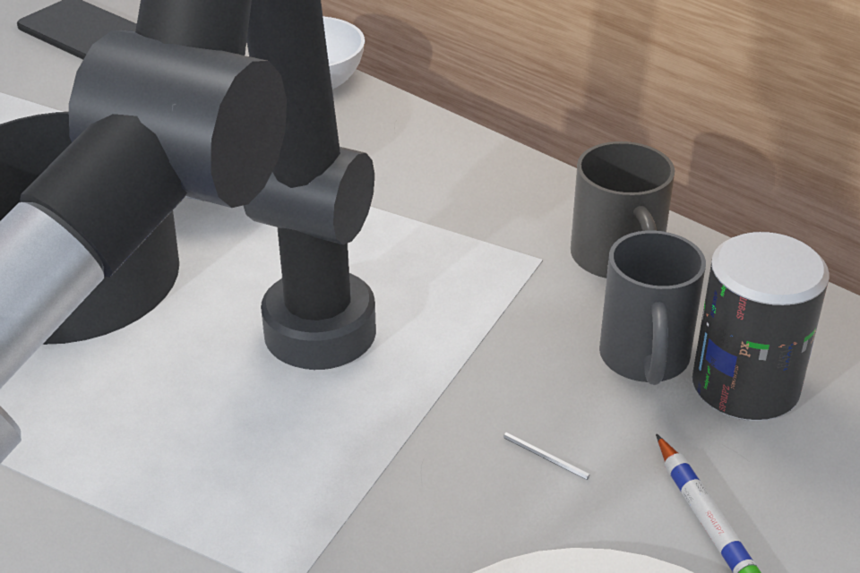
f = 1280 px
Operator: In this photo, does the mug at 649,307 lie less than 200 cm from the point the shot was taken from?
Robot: yes
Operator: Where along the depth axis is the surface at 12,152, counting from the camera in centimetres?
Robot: about 99.6 cm
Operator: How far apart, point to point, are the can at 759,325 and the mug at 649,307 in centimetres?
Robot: about 7.7 cm
